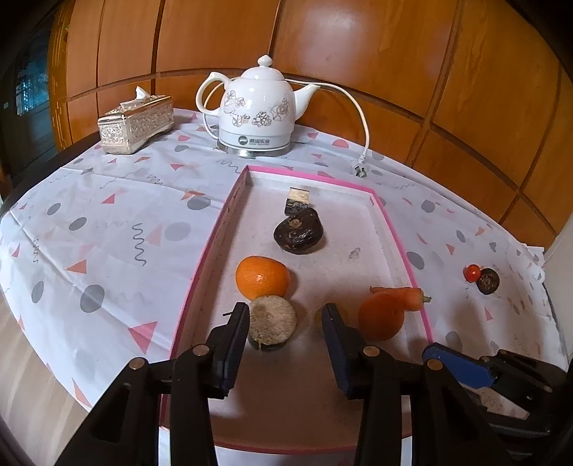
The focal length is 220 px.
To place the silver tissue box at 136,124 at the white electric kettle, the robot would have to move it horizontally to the right in the image.
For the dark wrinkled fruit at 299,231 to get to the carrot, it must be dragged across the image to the right.
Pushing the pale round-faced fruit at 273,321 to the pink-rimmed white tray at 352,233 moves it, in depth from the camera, farther
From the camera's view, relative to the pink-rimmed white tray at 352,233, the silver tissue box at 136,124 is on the left.
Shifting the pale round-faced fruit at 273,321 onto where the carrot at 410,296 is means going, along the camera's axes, 110 millimeters to the right, 7 millimeters up and 20 millimeters forward.
